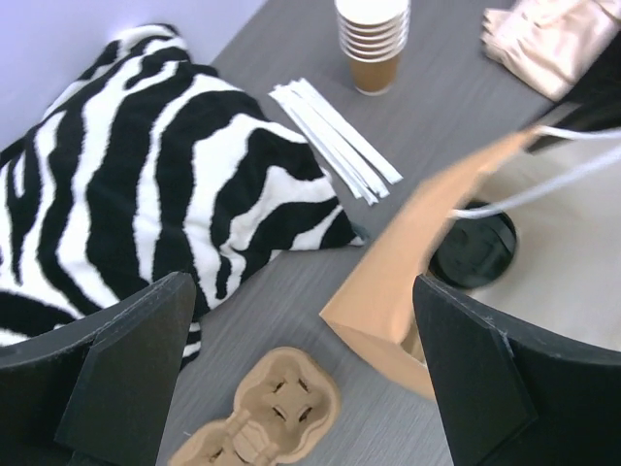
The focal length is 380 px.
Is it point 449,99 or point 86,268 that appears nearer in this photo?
point 86,268

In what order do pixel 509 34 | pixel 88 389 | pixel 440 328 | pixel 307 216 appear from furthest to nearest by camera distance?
pixel 509 34
pixel 307 216
pixel 440 328
pixel 88 389

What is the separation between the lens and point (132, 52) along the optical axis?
1.642 feet

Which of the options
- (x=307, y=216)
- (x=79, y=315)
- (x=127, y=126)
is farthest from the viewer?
(x=307, y=216)

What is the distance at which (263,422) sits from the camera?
1.396 feet

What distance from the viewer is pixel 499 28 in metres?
0.575

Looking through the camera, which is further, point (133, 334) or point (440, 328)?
point (440, 328)

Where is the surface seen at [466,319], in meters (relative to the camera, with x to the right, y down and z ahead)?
(0.041, 0.022, 0.100)

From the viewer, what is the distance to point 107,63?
50.2cm

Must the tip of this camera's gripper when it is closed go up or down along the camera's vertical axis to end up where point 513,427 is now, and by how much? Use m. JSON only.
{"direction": "down", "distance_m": 0.022}

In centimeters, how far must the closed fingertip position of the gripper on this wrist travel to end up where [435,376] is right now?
5.8

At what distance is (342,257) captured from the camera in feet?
1.722

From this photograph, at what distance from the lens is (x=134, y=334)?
3.85 inches

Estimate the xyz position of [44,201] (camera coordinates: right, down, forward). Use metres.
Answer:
(-0.293, -0.037, 0.413)

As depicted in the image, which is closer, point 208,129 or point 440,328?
point 440,328

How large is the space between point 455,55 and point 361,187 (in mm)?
270

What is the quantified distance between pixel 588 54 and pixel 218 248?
0.569m

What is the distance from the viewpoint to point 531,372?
7.2 cm

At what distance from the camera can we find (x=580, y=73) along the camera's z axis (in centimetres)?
20.4

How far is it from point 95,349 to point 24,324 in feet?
1.288

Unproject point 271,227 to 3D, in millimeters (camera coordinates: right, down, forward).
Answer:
(-51, -10, 489)

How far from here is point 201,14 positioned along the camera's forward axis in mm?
607

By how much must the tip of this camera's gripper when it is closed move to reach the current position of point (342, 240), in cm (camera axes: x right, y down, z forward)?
(4.4, -1.1, 36.1)

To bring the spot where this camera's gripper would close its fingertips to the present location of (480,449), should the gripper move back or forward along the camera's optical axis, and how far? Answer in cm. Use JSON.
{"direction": "back", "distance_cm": 5.7}

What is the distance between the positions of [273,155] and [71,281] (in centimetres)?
25.9

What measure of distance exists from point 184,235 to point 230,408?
23.6 centimetres

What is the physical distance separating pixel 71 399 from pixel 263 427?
0.390m
